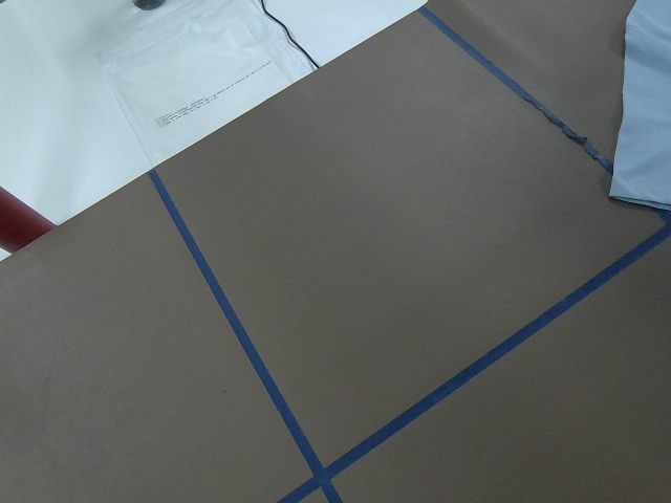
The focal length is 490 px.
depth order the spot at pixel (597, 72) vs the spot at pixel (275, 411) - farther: The spot at pixel (597, 72)
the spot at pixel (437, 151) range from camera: 535 mm
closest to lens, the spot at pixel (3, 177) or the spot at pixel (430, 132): The spot at pixel (430, 132)
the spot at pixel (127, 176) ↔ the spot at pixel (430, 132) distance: 457 mm
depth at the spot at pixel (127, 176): 730 mm
